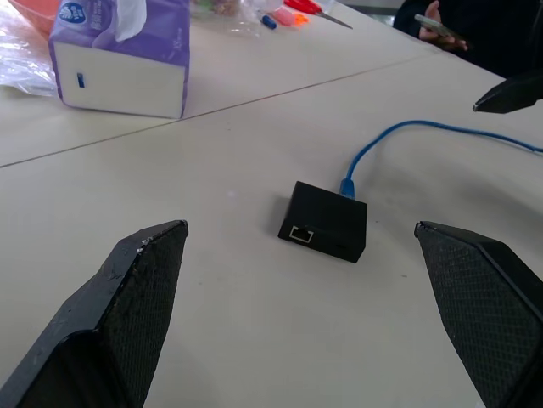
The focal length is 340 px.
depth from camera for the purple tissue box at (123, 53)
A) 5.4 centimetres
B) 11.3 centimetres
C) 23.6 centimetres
C
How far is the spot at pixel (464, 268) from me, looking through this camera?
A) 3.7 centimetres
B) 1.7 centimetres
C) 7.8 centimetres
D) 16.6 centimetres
C
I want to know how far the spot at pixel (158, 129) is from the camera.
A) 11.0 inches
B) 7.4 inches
A
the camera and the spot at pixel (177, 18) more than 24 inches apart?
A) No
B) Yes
A
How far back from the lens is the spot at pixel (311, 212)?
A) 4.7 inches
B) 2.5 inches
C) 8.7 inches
C
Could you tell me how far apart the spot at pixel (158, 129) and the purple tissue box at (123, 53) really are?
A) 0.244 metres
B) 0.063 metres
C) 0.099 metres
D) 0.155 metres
B
